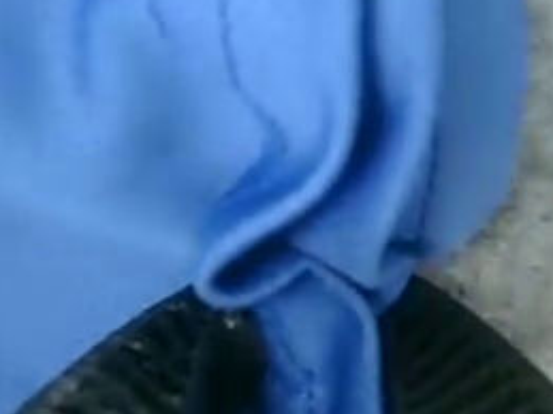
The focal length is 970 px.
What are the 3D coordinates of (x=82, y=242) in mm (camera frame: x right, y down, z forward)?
(-24, 4, 123)

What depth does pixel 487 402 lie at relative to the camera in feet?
0.326

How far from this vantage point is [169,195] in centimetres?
11.6

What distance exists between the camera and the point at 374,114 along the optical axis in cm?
9.9

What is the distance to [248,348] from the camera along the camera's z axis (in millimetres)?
115

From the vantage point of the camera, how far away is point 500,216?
110 millimetres

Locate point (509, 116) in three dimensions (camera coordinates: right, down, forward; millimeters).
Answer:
(25, -10, 101)

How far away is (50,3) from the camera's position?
0.108 m

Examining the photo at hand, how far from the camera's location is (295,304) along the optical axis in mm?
111

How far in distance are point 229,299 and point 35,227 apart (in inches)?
1.18

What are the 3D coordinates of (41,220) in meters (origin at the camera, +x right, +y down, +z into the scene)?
(-0.029, 0.002, 0.122)

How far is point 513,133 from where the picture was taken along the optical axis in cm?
10.2

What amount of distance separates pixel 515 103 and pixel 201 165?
0.119 feet

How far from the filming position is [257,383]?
0.383 ft
